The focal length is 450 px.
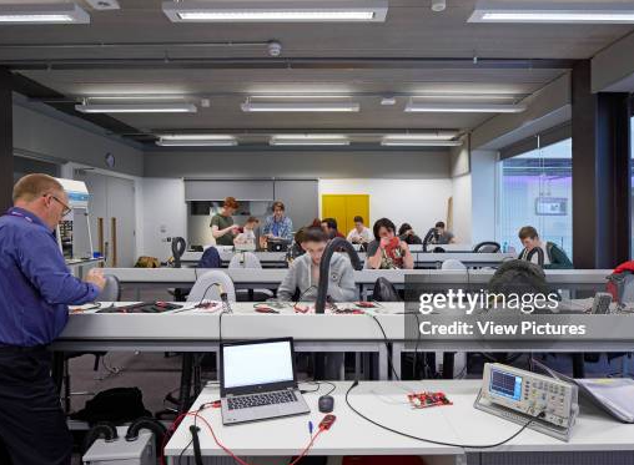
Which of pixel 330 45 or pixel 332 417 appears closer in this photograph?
pixel 332 417

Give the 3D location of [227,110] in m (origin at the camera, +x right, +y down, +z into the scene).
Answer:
(-1.42, -1.95, 7.23)

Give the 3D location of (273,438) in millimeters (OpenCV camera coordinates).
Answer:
(-146, 707, 1590)

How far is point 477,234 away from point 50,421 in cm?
782

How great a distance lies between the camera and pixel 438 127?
8.61 meters

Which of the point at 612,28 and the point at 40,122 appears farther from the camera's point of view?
the point at 40,122

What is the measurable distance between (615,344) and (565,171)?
512 cm

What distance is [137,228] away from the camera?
10.2 metres

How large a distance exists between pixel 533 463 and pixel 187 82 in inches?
220

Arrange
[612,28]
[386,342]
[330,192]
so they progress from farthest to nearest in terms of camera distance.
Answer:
[330,192] > [612,28] > [386,342]

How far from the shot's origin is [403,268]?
15.3 ft

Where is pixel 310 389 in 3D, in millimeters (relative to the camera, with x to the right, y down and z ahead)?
(-28, 689, 2015)

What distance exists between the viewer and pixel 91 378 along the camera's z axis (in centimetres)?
406

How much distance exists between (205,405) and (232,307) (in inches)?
28.8

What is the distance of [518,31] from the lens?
4.12 metres

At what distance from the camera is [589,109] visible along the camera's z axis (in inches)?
188

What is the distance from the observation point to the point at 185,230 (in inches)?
406

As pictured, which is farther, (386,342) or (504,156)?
(504,156)

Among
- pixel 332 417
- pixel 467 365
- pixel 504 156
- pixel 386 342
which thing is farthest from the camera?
pixel 504 156

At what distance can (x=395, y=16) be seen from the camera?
386 centimetres

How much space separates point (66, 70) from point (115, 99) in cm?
118

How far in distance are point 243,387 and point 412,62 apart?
417 centimetres

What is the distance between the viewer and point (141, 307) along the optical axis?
103 inches
